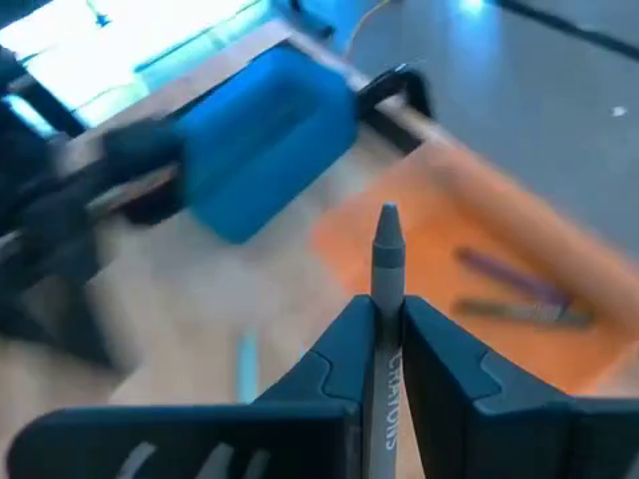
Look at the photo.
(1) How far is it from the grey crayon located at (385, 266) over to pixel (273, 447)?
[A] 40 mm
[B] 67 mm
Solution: B
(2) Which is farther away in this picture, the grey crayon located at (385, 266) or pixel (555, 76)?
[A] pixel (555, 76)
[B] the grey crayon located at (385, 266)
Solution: A
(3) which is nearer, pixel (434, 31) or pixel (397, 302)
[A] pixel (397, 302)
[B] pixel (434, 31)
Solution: A
